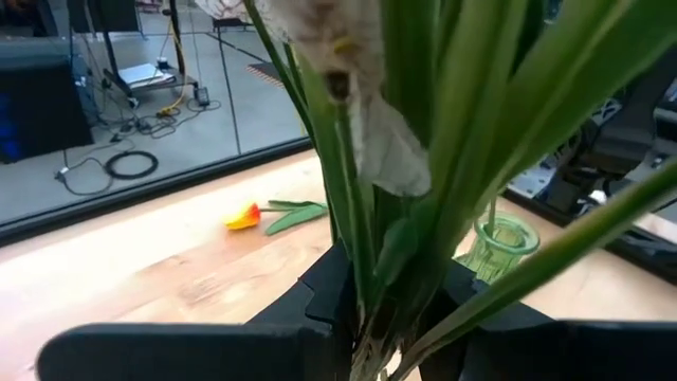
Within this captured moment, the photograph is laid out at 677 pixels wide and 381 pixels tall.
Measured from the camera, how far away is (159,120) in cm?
268.3

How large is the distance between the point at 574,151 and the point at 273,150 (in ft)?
1.450

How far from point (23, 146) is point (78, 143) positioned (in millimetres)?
272

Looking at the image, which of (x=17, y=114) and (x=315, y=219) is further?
(x=17, y=114)

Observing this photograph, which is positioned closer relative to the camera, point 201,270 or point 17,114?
point 201,270

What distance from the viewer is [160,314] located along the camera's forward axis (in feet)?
1.055

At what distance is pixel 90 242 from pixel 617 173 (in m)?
0.662

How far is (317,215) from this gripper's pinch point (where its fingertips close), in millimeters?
361

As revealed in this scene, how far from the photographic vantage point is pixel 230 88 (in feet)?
10.992

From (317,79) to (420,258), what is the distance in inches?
1.56

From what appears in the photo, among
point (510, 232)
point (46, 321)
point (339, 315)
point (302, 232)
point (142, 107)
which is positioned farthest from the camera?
point (142, 107)

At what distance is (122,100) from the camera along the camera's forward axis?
287.1 cm

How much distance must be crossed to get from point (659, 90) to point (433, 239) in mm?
493

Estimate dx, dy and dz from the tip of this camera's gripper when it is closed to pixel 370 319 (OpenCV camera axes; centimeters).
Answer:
(-0.3, 0.9, -3.2)

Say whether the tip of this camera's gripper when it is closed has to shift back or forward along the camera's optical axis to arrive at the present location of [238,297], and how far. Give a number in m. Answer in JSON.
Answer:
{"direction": "forward", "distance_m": 0.238}

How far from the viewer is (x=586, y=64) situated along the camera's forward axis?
0.052m

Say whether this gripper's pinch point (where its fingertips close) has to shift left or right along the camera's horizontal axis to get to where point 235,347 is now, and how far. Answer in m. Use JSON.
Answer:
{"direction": "left", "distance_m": 0.021}

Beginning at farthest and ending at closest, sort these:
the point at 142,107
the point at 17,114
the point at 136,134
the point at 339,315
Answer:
the point at 142,107
the point at 136,134
the point at 17,114
the point at 339,315

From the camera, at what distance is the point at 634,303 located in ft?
1.319

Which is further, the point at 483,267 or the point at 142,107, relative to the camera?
the point at 142,107

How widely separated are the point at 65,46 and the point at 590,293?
2833 mm

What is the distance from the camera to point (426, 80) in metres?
0.058

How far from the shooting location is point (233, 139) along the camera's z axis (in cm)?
255.5

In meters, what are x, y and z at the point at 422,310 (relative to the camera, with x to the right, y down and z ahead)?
(0.018, 0.025, 0.074)

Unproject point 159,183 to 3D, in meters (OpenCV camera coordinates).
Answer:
(-0.246, -0.014, 0.461)

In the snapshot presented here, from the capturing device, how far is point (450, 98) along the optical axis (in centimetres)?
5.8

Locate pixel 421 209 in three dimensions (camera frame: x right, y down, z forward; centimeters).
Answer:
(1.5, 0.3, 6.6)
